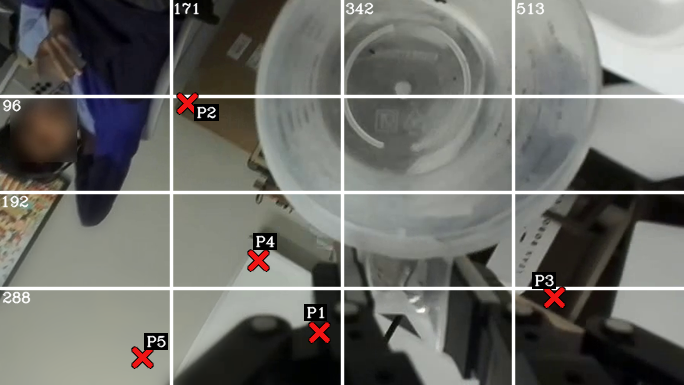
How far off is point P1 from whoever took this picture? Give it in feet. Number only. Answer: 0.4
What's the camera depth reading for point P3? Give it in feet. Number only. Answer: 4.6
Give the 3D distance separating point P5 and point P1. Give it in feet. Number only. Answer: 6.1
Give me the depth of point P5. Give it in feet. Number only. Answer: 5.8
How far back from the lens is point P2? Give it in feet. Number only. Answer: 6.7
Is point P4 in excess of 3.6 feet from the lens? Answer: Yes.
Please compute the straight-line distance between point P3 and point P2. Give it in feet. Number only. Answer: 4.6
